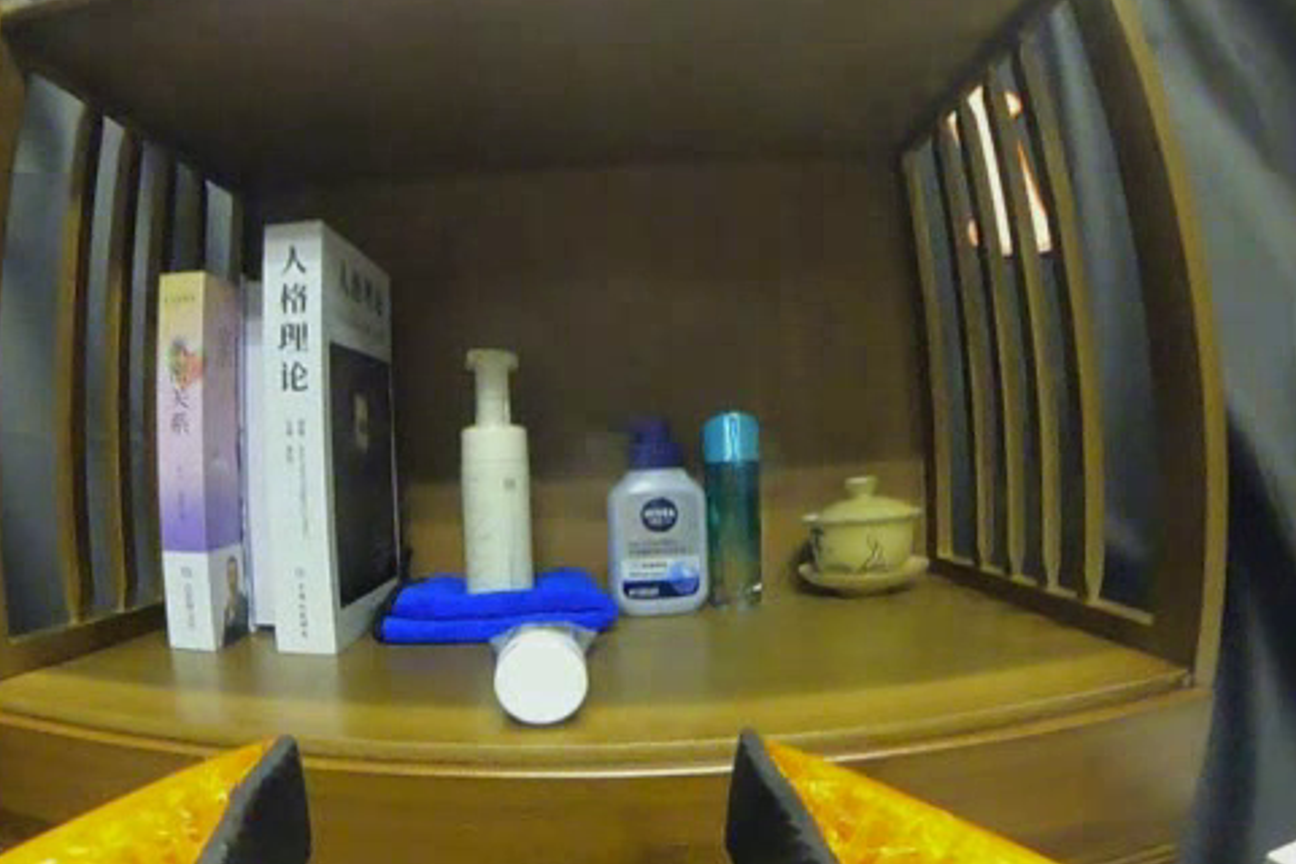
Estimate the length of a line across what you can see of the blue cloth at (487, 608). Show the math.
True size ≈ 13.4 cm
Endpoints: (380, 615), (617, 600)
Apparent size = √((617 - 380)² + (615 - 600)²) = 237 px
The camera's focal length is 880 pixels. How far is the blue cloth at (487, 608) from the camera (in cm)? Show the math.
Distance = focal length · true size / apparent size = 880 · 13.4 / 237 = 49.8 cm
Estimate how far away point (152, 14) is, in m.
0.383
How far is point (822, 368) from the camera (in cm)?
63.7
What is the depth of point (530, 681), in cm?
31.9
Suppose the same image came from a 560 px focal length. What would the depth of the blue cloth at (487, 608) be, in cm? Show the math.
Distance = focal length · true size / apparent size = 560 · 13.4 / 237 = 31.7 cm
